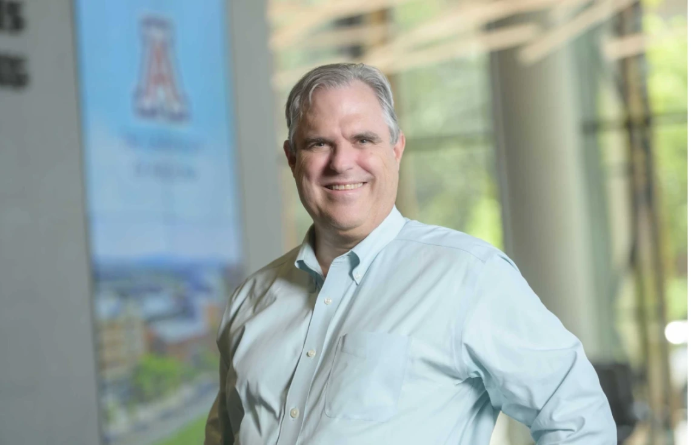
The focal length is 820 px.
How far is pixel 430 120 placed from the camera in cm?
998

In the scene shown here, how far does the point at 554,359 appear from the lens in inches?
59.1

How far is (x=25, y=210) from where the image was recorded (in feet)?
11.0

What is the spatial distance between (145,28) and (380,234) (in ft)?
9.70

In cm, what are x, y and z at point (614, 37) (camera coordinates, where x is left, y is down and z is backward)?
(-286, -197, -868)

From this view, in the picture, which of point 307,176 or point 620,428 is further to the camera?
point 620,428

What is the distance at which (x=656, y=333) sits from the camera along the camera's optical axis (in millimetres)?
8422

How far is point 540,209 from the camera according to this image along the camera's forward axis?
8.95 meters

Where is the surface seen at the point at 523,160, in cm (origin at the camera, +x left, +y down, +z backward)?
(-195, -68, -897)

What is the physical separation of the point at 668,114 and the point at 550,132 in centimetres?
119

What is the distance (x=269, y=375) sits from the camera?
166cm

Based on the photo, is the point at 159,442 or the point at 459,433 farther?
the point at 159,442

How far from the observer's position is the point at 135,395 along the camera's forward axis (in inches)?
154

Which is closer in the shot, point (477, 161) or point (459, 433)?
point (459, 433)

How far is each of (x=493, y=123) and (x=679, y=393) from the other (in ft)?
11.7

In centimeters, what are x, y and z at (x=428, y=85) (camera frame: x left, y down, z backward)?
(-102, -170, -1012)

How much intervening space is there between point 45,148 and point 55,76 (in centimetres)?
34

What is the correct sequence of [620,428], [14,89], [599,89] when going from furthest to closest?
1. [599,89]
2. [620,428]
3. [14,89]

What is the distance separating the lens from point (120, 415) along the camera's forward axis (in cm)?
379

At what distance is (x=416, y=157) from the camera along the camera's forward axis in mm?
9969

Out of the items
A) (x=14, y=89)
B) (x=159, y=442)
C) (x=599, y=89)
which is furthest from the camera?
(x=599, y=89)

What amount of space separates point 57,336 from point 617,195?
6.76 m

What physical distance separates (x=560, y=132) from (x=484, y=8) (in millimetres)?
1835
